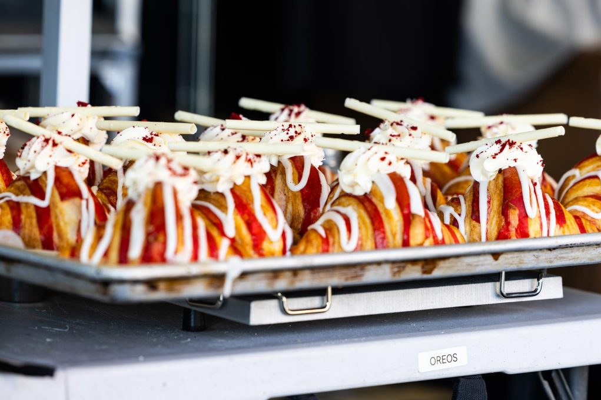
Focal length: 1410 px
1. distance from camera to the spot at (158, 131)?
About 122.7 cm.
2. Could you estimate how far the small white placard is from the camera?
About 112.9 cm.
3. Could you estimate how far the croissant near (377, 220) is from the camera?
About 111.3 cm.
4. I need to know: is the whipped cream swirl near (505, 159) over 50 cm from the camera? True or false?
True.
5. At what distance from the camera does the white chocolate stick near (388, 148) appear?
About 113.3 cm.
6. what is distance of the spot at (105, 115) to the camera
About 123.7 cm.
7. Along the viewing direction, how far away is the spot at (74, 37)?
About 143.8 cm.
